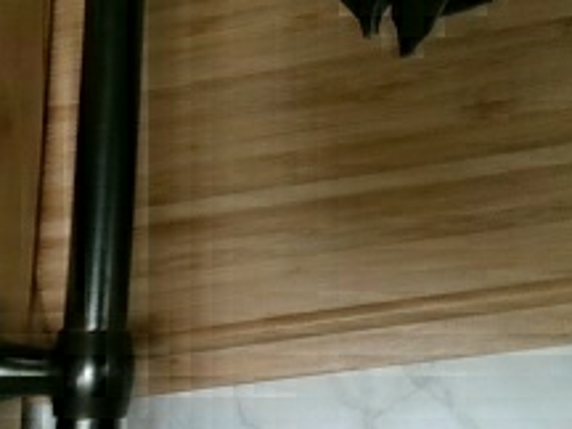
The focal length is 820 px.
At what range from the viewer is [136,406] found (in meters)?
0.354

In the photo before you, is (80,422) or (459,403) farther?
(459,403)

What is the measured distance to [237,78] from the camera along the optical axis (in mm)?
351

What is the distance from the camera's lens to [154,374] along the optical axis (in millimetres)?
340

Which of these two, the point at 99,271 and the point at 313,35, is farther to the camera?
the point at 313,35

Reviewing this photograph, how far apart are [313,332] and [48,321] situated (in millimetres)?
112

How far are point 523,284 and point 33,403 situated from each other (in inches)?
8.23

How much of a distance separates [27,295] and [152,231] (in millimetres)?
58

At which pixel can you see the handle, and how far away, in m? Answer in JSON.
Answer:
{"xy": [104, 133], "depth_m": 0.277}

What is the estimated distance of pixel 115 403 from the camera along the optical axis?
0.872 ft

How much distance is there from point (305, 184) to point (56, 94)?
0.392 feet

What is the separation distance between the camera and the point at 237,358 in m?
0.338

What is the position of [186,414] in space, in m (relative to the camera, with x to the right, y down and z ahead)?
(-0.042, 0.085, 0.351)

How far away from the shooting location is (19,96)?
1.071ft

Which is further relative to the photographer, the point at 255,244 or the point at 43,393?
the point at 255,244

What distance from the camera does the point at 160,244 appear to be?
346mm

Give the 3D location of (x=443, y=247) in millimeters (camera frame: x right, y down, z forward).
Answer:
(63, 13, 333)

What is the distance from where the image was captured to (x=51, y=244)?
350mm
